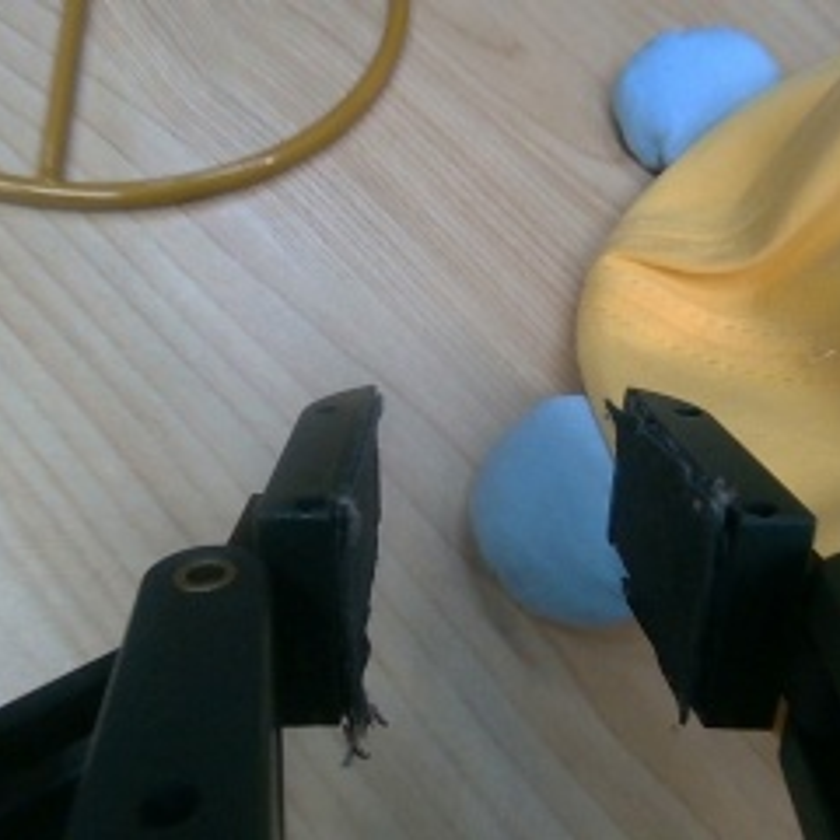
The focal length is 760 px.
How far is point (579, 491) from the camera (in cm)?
13.8
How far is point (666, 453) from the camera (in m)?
0.087
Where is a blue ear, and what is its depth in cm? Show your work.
Location: (540, 498)
Opposite edges: (532, 410), (556, 619)
Size in pixels = sqrt((556 - 532)**2 + (619 - 410)**2) = 210 px
True size ~ 4.0 cm
Depth = focal length * true size / size in pixels = 760 * 4.0 / 210 = 14.5 cm
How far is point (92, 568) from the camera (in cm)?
13.7
